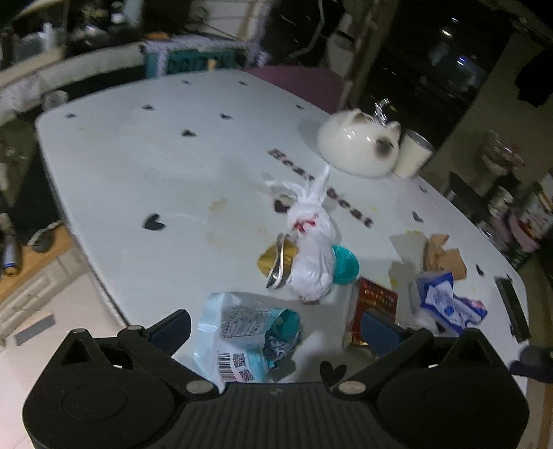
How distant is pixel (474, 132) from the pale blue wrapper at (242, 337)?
2520 millimeters
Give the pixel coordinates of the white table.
(138, 166)
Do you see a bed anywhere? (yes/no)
no
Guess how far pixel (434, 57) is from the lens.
1487 millimeters
